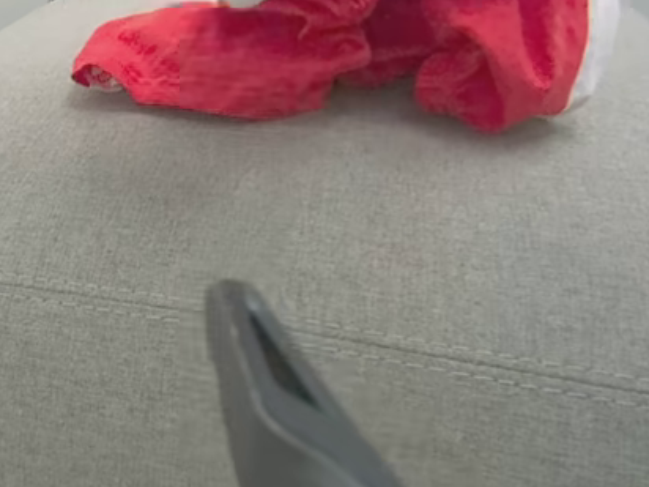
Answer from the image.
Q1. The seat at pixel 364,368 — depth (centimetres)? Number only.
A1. 27.5

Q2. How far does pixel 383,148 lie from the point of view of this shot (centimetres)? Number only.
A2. 35.3

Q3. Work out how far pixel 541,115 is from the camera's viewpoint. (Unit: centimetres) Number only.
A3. 36.6

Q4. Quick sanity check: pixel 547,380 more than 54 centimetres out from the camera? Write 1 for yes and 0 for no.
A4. 0

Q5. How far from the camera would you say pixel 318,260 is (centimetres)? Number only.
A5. 29.4

